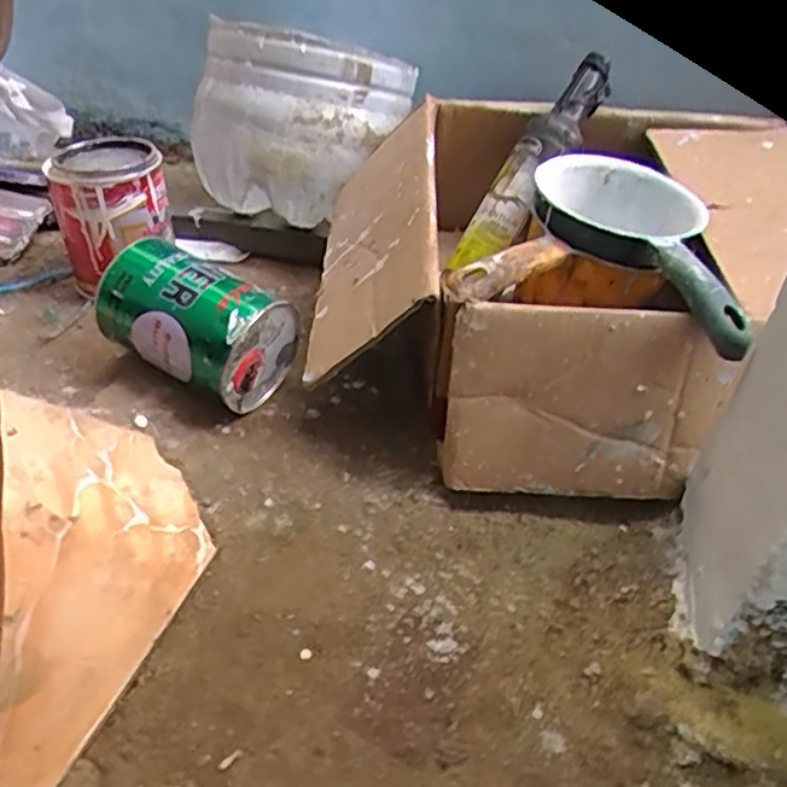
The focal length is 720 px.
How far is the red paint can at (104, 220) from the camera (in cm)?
70.7
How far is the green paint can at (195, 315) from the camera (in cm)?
61.3
